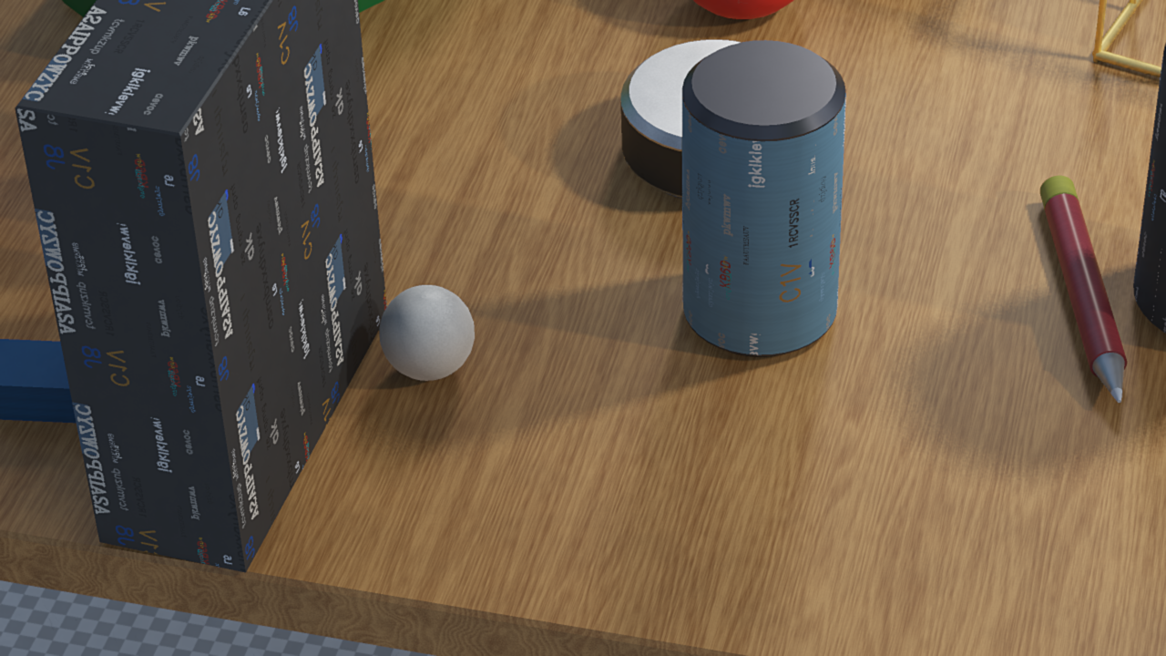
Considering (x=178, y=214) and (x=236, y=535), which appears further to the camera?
(x=236, y=535)

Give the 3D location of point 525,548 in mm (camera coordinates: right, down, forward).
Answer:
(-23, 87, 1124)

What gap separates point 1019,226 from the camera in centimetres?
126.7

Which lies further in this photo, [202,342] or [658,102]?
[658,102]

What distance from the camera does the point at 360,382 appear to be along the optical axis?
120.1 cm

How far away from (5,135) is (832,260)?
16.08 inches

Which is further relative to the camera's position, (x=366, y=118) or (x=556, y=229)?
(x=556, y=229)

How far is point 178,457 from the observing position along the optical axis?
1.08 meters

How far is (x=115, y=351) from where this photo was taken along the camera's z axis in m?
1.06

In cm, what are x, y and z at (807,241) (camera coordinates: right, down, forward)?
(9.2, -3.5, 116.6)

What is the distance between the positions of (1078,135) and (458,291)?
0.986 feet

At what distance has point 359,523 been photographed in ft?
3.73

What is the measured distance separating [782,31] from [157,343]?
0.45m

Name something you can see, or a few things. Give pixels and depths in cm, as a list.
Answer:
- box (205,255): 101.8 cm
- can (761,197): 114.4 cm

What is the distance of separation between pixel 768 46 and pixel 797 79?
1.03 inches

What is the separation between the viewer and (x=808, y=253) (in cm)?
117.0

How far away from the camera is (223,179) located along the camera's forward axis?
3.353 ft

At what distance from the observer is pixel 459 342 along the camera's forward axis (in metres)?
1.18
